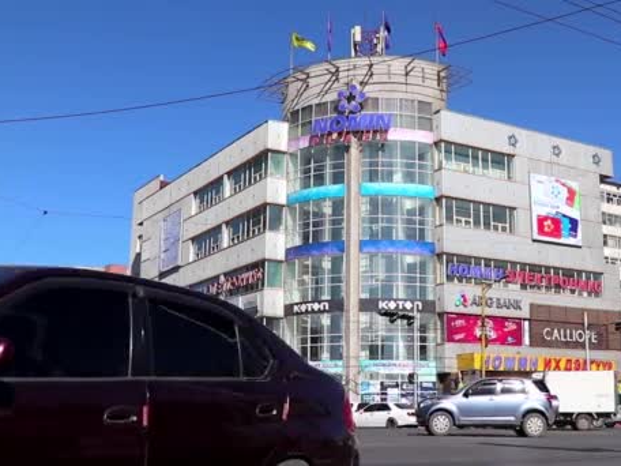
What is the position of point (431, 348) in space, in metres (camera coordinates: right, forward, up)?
(7.81, 54.06, -7.46)

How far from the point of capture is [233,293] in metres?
61.2

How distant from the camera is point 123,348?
4052 millimetres

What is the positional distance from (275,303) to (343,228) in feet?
22.7

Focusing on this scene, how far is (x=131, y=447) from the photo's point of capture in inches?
152

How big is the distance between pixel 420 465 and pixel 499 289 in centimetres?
4604

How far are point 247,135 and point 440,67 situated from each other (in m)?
14.9

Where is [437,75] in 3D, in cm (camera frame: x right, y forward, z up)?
(893, 5843, 1103)

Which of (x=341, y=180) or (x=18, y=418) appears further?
(x=341, y=180)

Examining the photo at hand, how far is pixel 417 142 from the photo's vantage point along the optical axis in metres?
56.1

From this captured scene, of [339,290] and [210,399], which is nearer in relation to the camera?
[210,399]

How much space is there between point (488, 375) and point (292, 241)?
15.9 metres

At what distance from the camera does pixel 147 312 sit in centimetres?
428

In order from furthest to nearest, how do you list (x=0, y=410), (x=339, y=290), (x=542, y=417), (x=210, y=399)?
(x=339, y=290) > (x=542, y=417) > (x=210, y=399) > (x=0, y=410)

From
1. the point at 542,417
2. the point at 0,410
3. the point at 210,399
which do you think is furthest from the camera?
the point at 542,417

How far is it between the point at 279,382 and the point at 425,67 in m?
55.3

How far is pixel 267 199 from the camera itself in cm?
5771

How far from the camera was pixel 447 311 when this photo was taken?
53.6 meters

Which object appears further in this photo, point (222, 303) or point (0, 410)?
point (222, 303)

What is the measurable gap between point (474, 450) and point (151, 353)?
1232cm

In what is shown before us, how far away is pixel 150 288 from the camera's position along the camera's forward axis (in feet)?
14.5

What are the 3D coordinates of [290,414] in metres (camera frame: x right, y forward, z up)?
(-0.11, 4.68, -1.01)

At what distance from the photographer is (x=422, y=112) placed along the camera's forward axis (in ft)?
187
